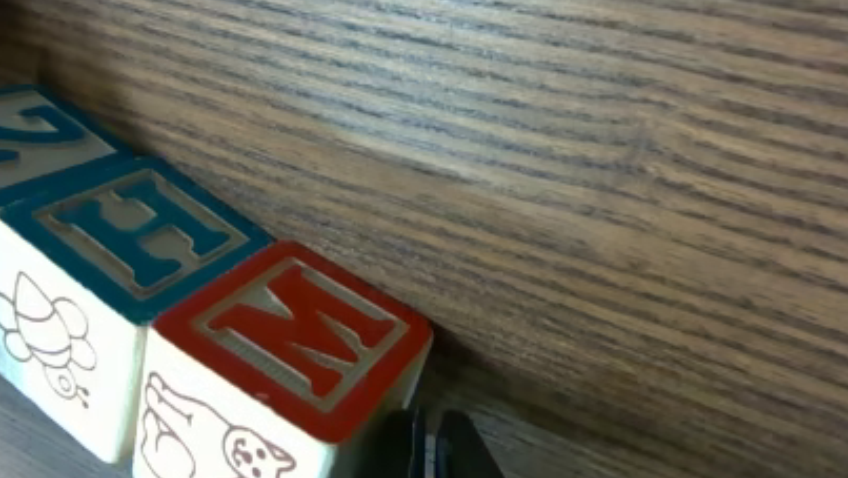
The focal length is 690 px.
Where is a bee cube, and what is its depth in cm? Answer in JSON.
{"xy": [110, 245], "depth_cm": 9.8}
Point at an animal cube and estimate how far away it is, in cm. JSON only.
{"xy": [289, 350], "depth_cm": 9.1}
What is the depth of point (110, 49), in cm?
11.6
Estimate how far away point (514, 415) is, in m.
0.103
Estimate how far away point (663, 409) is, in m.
0.091
